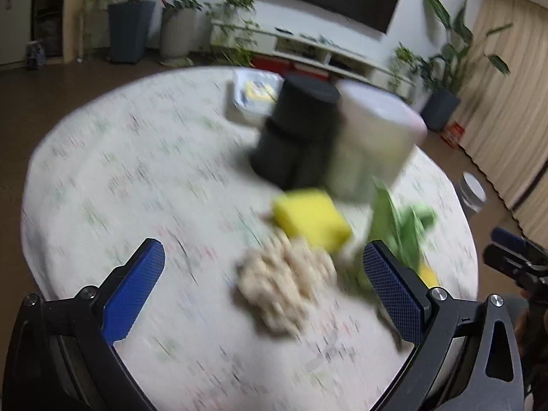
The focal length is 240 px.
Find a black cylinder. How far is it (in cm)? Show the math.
Position in the image: (296, 131)
Opposite edges: (263, 125), (335, 141)
Size in the image = sqrt((335 - 263)**2 + (141 - 125)**2) = 74 px
True size ~ 8.0 cm
Depth = focal length * true size / size in the image = 240 * 8.0 / 74 = 25.9 cm
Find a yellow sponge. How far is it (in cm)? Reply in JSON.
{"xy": [310, 222], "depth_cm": 20.7}
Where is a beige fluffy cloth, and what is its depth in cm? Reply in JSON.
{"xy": [286, 285], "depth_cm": 15.1}
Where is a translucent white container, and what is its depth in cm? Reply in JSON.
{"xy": [376, 142], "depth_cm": 23.3}
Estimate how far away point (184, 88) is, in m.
0.410
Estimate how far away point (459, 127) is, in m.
2.092
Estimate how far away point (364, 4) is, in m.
1.729
